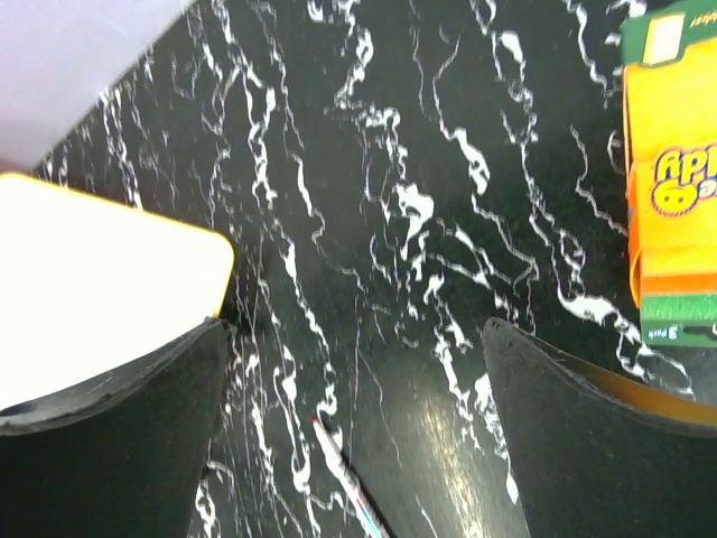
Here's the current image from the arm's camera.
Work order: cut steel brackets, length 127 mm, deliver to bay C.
Question: The spot at (431,303) — depth? In inches, please. Digits only.
Answer: 12.7

Question: Depth-wise, which is further back, the spot at (690,389) or the spot at (663,419)?
Answer: spot at (690,389)

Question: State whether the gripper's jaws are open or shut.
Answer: Open

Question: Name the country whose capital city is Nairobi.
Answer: Nairobi is the capital of Kenya.

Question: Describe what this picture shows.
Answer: Two dark gripper fingers reach over a black surface with white marble-like veins, with a white rounded-corner object on the left, a slim red-tipped white item at the bottom and an orange and green package on the right.

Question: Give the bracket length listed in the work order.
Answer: 127 mm

Question: Report the depth value at the spot at (207,135). In inches, please. Digits only.
Answer: 18.3

Question: Who is nearer to the camera, the orange carton seen at (672,189) or the spot at (42,377)?
Answer: orange carton seen at (672,189)

